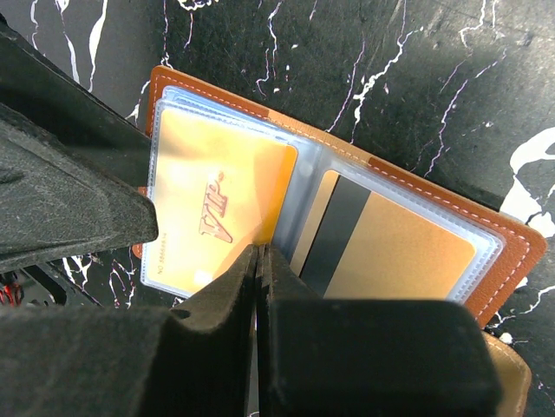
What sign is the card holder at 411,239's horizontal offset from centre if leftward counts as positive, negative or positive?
negative
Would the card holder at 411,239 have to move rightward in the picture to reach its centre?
no
